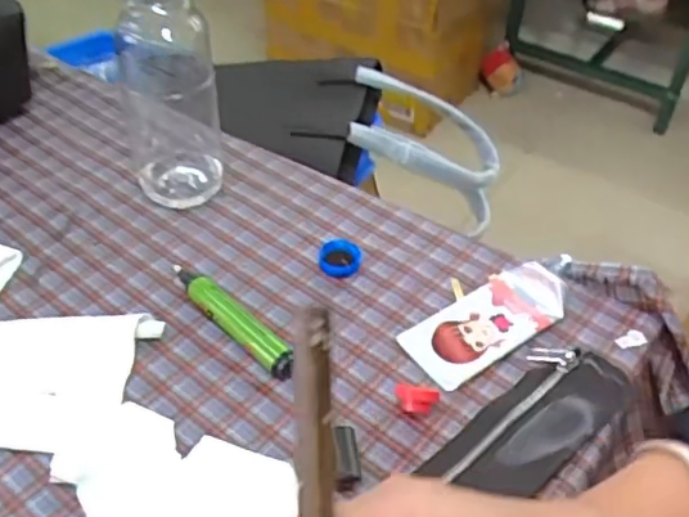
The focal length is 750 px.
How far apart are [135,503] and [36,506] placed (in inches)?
2.14

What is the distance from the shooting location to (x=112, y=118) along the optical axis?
2.212 feet

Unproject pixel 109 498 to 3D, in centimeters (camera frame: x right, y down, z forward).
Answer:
(-12.6, 12.9, 40.2)

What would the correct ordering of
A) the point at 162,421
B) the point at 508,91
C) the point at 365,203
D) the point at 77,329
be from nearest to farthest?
the point at 162,421, the point at 77,329, the point at 365,203, the point at 508,91

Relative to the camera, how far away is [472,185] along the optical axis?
1.00 metres

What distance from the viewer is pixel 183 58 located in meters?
0.50

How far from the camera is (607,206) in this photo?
1893 mm

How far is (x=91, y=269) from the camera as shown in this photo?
0.54 meters

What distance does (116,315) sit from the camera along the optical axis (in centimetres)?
49.1

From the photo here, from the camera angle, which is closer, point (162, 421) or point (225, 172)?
point (162, 421)

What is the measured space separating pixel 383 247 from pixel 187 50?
196 mm

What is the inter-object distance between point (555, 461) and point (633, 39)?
2.27 metres

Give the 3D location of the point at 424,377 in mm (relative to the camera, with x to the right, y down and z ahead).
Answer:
(50, 75, 471)

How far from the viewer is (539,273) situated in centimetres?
51.5

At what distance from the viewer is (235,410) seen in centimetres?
44.9

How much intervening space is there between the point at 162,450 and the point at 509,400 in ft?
0.68

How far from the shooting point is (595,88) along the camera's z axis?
2.19 m

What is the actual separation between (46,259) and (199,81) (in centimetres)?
17.1

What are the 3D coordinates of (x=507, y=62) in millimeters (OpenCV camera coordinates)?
(459, -554, 2122)

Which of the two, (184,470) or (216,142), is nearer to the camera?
(184,470)

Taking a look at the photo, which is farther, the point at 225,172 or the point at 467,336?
the point at 225,172

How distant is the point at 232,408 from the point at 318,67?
71.7cm

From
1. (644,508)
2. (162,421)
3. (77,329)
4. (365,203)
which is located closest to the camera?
(644,508)
